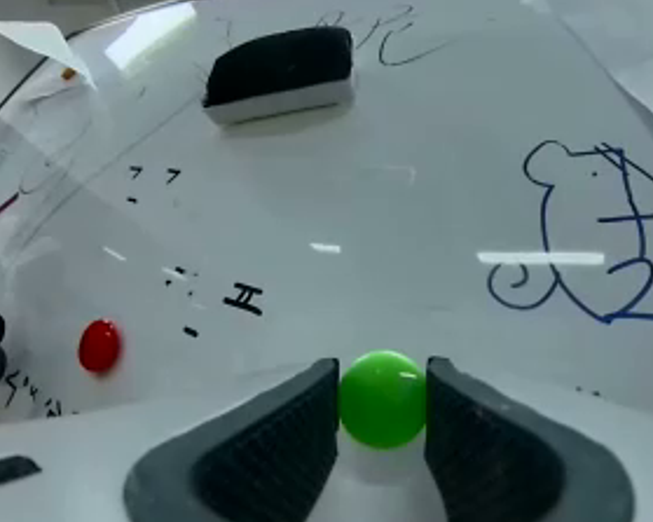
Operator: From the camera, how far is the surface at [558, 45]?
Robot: ~19.0 centimetres
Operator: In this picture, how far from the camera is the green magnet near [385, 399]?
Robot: ~11.6 centimetres
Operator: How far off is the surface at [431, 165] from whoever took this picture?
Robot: ~18.1 centimetres
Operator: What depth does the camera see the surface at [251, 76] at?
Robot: ~22.2 centimetres
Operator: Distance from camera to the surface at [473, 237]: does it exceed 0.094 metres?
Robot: Yes
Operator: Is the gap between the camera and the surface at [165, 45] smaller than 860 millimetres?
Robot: Yes
